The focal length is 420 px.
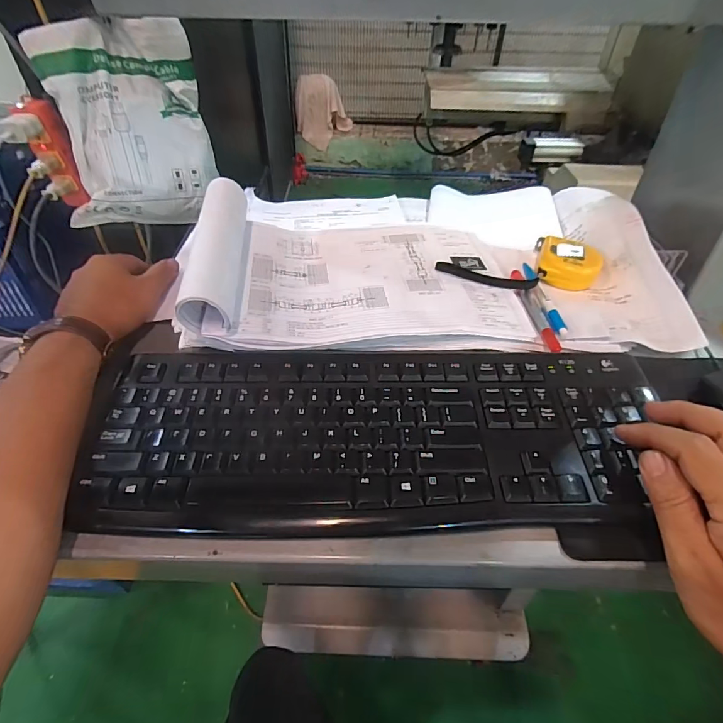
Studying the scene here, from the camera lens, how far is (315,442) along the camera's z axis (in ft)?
0.995

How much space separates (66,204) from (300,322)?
0.605m

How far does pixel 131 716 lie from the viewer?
101.1 centimetres

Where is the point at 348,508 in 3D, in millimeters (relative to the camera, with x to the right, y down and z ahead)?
(-9, 97, 275)

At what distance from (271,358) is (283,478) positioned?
0.108 meters

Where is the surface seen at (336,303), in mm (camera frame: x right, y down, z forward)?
(-23, -55, 391)

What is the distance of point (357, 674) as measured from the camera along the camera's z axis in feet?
3.500

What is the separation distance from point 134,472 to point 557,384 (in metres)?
0.326

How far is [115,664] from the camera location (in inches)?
43.40

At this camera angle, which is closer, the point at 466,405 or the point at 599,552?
the point at 599,552

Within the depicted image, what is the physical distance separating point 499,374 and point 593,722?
4.000ft

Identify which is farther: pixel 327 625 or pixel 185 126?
pixel 327 625

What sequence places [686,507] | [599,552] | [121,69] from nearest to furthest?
[686,507] → [599,552] → [121,69]

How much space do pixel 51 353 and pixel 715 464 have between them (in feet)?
1.491

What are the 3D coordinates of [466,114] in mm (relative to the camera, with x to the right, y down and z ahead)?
(549, -1285, 2173)

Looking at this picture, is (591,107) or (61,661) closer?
(61,661)

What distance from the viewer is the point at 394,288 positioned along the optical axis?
40.3 cm

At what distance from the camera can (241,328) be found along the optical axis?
344mm

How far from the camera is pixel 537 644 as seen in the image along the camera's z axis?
1.130 metres

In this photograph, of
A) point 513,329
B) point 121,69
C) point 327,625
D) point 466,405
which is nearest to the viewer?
point 466,405

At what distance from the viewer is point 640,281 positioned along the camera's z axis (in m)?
0.435

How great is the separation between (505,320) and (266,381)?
224 millimetres

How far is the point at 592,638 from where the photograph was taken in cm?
112.1
